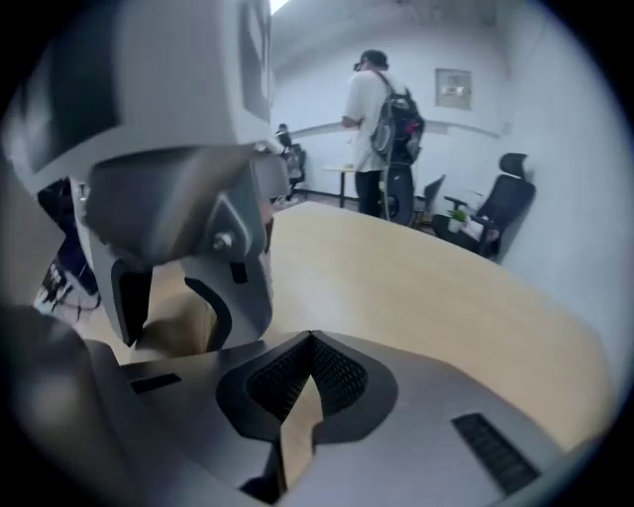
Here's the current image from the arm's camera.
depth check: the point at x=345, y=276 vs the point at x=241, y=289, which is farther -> the point at x=345, y=276
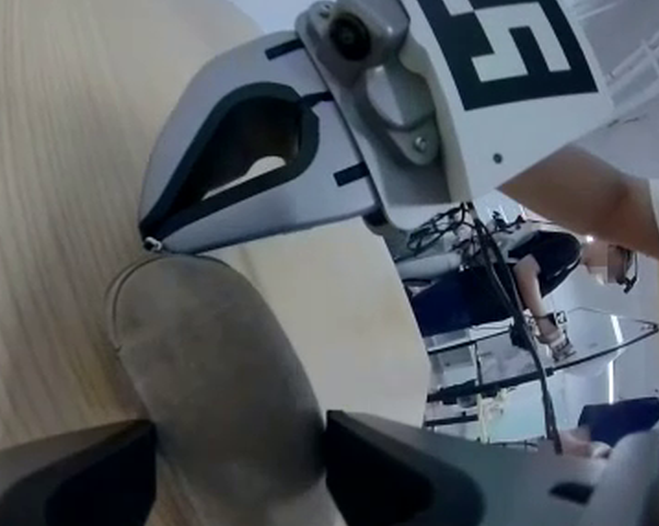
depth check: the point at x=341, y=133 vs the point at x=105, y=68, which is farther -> the point at x=105, y=68
